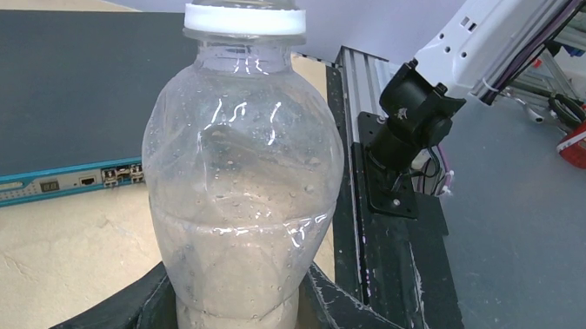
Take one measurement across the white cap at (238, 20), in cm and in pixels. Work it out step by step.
True size ≈ 2.9 cm
Opposite edges: (185, 17), (305, 24)
Size in the image = √((305 - 185)² + (24 - 17)²) = 120 px
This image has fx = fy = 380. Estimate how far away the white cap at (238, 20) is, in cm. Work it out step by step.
Distance from the camera = focal length · true size / size in the image = 380 · 2.9 / 120 = 9.2 cm
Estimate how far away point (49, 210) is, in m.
0.38
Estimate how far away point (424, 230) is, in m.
0.49
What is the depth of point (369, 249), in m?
0.45
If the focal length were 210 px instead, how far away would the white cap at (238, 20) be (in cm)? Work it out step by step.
Distance from the camera = focal length · true size / size in the image = 210 · 2.9 / 120 = 5.1 cm
